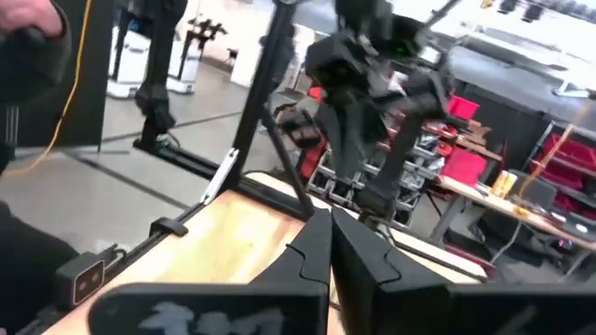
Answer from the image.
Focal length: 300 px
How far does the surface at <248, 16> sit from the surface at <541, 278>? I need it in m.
4.70 m
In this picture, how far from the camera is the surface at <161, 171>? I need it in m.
2.20 m
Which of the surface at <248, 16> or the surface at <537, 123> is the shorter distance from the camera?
the surface at <537, 123>
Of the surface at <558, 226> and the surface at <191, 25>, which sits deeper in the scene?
the surface at <191, 25>
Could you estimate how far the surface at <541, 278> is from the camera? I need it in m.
2.54 m
